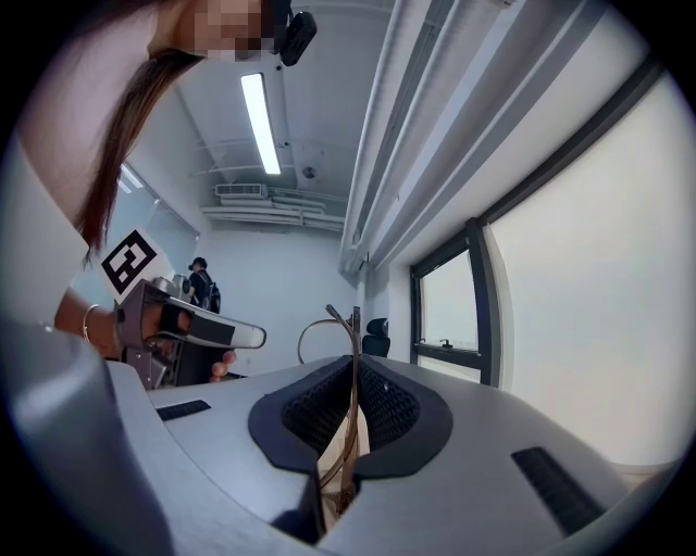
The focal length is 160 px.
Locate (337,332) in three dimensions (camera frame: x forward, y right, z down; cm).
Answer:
(253.9, -25.6, 90.6)

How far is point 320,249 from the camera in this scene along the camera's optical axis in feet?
9.581

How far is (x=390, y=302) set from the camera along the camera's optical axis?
166.8 cm

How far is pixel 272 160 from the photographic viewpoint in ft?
5.285

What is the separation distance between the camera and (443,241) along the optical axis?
1.255m

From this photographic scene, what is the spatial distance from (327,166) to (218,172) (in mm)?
2231

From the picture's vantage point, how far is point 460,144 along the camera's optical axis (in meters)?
0.661

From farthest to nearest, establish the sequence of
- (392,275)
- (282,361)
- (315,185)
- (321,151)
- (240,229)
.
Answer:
(240,229) > (315,185) > (282,361) > (321,151) > (392,275)

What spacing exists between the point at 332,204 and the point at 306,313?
192.6 centimetres

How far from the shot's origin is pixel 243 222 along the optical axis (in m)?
2.863

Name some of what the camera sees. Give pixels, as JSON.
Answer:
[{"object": "glasses", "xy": [348, 440]}]

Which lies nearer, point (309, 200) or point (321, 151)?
point (321, 151)

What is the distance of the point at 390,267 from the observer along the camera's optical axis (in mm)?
1782

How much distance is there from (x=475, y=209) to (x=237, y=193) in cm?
308.1

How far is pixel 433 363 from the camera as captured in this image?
1265mm

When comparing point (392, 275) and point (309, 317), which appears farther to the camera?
point (309, 317)

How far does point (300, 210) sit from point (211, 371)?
2.753 metres

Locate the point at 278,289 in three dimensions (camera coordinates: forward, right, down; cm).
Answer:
(260.4, -124.9, 22.1)
